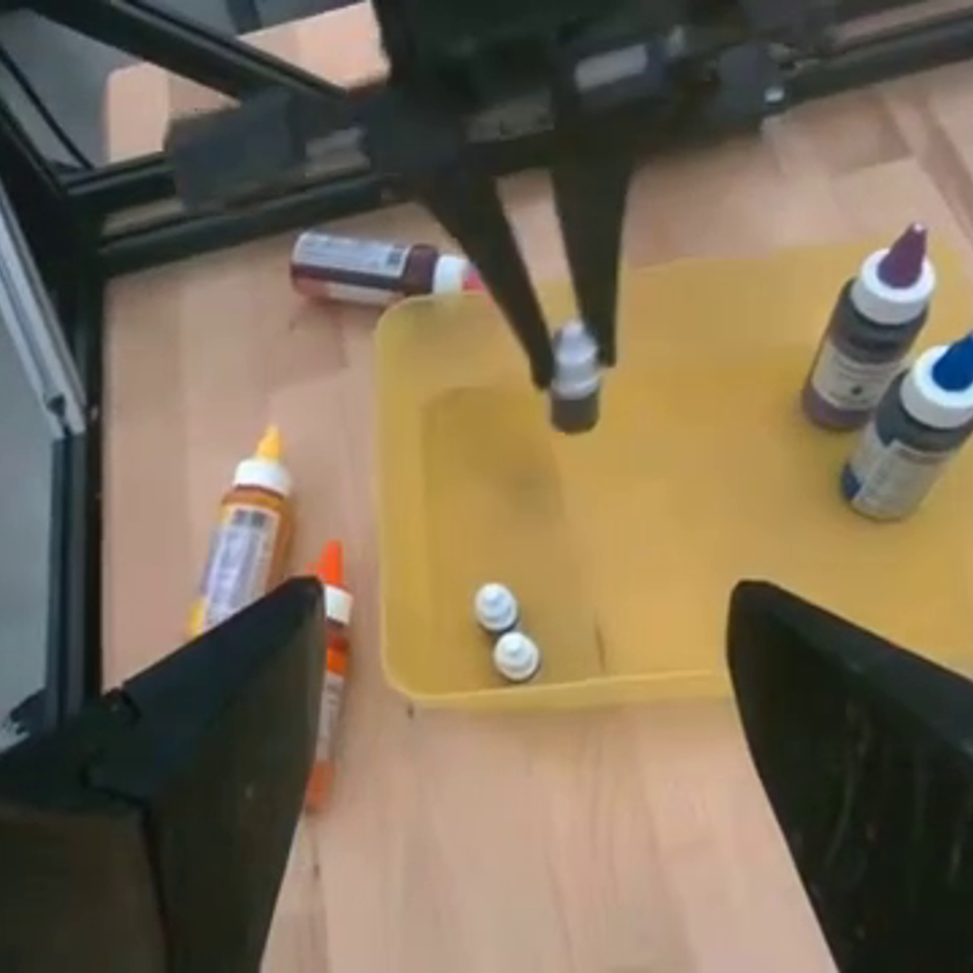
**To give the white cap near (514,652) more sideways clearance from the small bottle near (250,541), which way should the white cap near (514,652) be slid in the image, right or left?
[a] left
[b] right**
[b] right

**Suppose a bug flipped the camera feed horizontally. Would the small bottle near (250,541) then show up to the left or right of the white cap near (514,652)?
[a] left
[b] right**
[b] right

